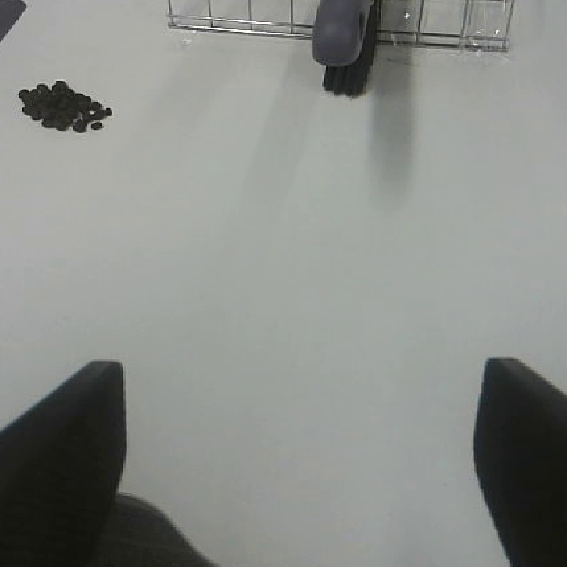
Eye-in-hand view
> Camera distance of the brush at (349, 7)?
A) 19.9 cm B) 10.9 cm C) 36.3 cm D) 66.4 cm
C) 36.3 cm
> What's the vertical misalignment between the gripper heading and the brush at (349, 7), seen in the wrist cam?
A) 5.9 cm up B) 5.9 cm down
A) 5.9 cm up
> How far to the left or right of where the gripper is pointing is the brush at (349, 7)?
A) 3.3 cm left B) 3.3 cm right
B) 3.3 cm right
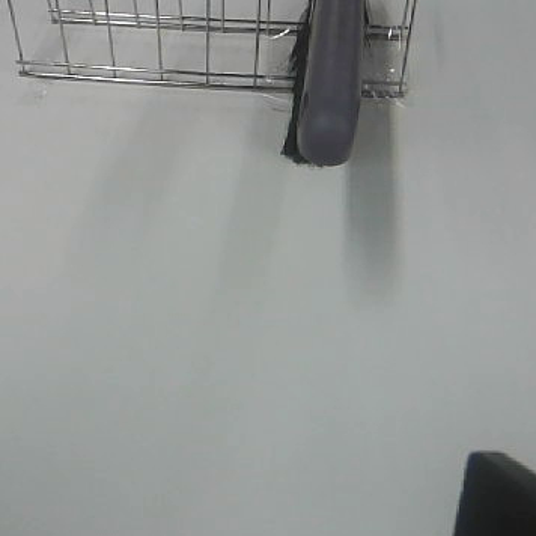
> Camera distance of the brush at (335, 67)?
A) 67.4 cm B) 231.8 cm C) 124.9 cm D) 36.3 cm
D) 36.3 cm
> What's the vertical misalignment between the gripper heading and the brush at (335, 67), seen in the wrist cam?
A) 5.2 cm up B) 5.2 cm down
A) 5.2 cm up
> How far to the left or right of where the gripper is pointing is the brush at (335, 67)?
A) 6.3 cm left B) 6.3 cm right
B) 6.3 cm right
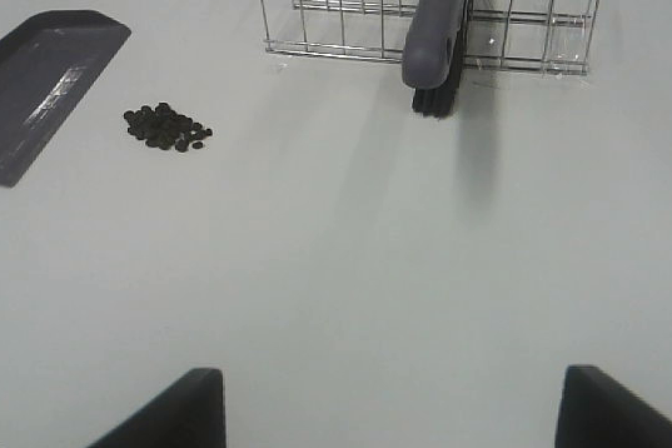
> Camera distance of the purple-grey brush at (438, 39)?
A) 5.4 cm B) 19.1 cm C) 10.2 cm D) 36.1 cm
D) 36.1 cm
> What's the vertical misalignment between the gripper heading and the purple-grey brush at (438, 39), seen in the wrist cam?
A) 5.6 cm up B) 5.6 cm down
A) 5.6 cm up
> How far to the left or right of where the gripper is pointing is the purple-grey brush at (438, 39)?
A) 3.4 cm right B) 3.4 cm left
A) 3.4 cm right
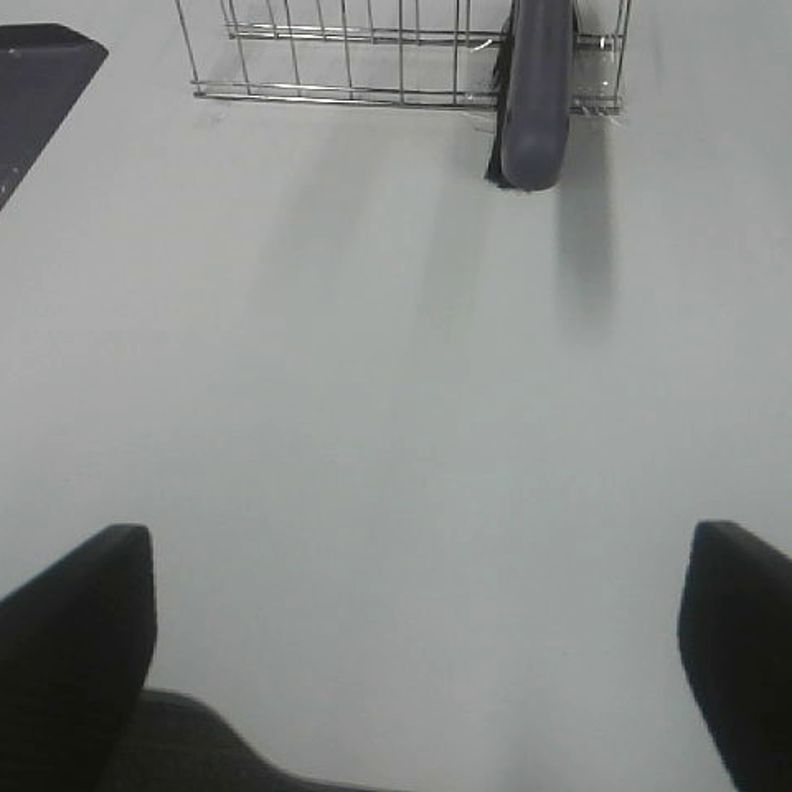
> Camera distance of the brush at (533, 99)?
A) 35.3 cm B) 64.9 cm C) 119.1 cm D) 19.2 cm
A) 35.3 cm
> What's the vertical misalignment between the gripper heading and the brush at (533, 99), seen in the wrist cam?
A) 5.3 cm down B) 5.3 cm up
B) 5.3 cm up
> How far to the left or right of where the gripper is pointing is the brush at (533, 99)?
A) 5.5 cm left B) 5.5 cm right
B) 5.5 cm right
